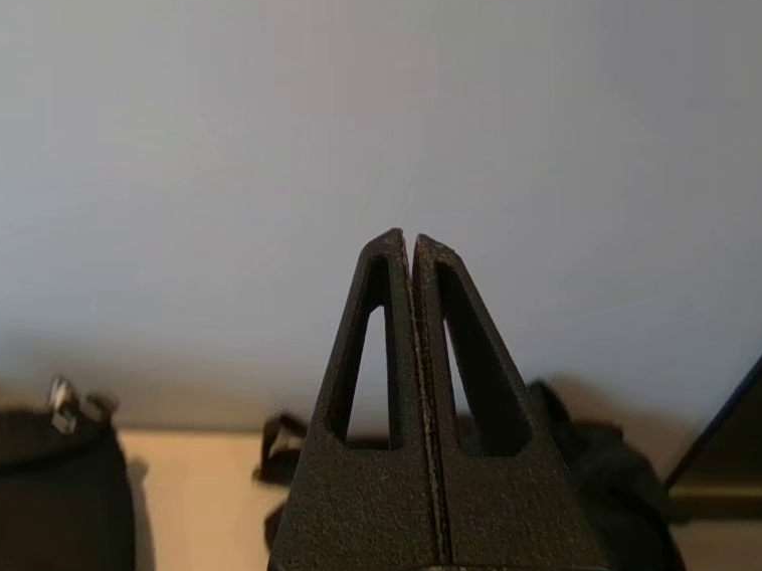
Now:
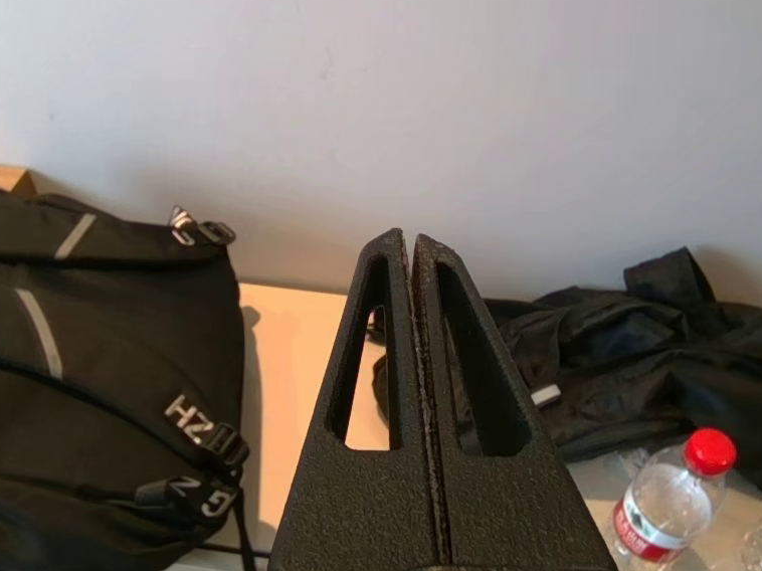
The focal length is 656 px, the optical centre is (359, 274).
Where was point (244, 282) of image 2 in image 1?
[129, 433]
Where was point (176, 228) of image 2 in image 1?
[56, 410]
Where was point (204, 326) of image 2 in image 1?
[92, 519]
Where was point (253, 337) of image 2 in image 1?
[142, 492]
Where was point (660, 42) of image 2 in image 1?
[496, 228]
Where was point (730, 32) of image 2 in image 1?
[552, 220]
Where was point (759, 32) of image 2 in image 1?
[575, 219]
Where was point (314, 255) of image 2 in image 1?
[199, 404]
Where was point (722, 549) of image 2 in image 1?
out of view
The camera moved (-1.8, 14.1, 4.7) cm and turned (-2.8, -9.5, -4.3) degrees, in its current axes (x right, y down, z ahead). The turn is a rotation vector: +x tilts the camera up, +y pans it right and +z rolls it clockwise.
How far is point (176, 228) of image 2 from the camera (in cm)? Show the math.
Match in image 1: (56, 410)
Lens distortion: small
With the camera's turn undone = (56, 410) rotated by (2.8, 9.5, 4.3) degrees = (174, 352)
Shift in y = 352 - 228 = 124 px
Pixels from centre = 352 - 274 = 78 px
Depth = (focal length * move down - pixels from centre * move ahead) / shift = (656 * 14.1 - 78 * 4.7) / 124 = (9249.6 - 366.6) / 124 = 8883 / 124 = 71.6 cm
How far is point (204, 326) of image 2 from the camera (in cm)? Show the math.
Match in image 1: (92, 519)
Lens distortion: small
With the camera's turn undone = (92, 519) rotated by (2.8, 9.5, 4.3) degrees = (200, 456)
Shift in y = 456 - 326 = 130 px
Pixels from centre = 456 - 274 = 182 px
Depth = (focal length * move down - pixels from centre * move ahead) / shift = (656 * 14.1 - 182 * 4.7) / 130 = (9249.6 - 855.4) / 130 = 8394.2 / 130 = 64.6 cm
